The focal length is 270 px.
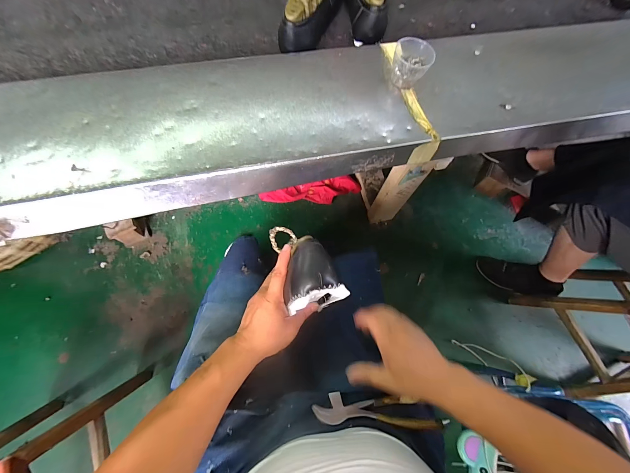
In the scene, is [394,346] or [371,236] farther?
[371,236]

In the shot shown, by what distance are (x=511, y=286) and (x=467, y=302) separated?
0.551ft

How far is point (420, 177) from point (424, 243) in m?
0.396

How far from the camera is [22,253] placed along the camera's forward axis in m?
0.964

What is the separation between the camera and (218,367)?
0.342m

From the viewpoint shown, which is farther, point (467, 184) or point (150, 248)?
point (467, 184)

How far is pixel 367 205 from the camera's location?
43.30 inches

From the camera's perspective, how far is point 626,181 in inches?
25.53

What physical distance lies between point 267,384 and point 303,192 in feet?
2.740

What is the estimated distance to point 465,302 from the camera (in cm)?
103.1

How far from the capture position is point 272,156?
403 millimetres

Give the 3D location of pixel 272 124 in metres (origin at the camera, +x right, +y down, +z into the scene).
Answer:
(-0.067, -0.176, 0.426)

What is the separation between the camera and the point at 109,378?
908 mm

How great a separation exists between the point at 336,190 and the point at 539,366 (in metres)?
0.996

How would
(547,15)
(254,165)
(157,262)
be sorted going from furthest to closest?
(157,262) > (547,15) > (254,165)

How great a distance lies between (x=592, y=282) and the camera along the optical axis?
1.040 meters

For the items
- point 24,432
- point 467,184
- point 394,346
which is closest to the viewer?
point 394,346

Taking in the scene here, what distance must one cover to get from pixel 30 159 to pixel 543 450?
728 mm

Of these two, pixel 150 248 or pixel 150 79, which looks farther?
pixel 150 248

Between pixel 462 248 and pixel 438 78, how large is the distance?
0.796 meters

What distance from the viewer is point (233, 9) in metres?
0.570

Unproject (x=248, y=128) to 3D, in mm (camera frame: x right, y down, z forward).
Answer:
(-104, -168, 422)

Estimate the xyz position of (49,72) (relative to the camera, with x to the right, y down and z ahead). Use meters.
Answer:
(-0.478, -0.294, 0.488)
